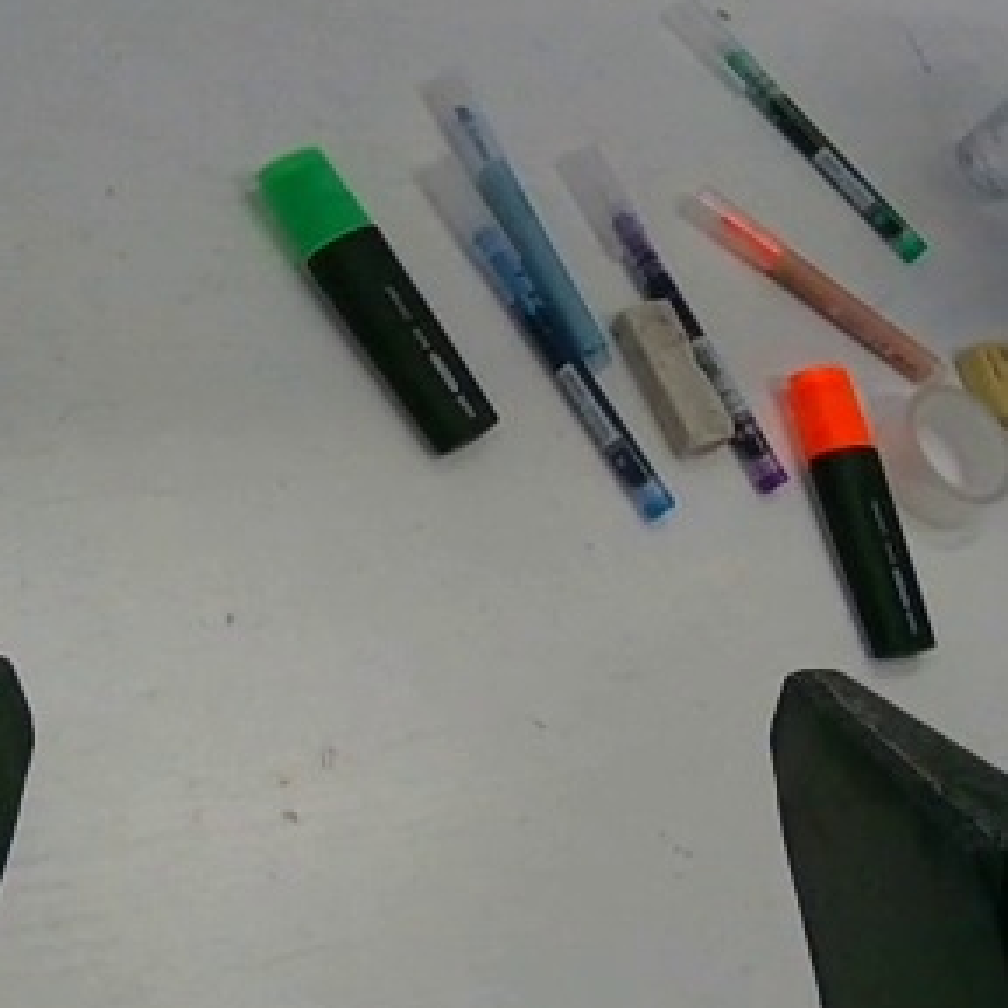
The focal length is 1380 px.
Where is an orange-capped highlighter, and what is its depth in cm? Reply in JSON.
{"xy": [845, 477], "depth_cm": 47.5}
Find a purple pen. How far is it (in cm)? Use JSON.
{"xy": [582, 169], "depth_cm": 50.0}
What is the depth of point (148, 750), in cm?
35.1
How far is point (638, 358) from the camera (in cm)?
46.8
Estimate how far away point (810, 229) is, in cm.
54.1
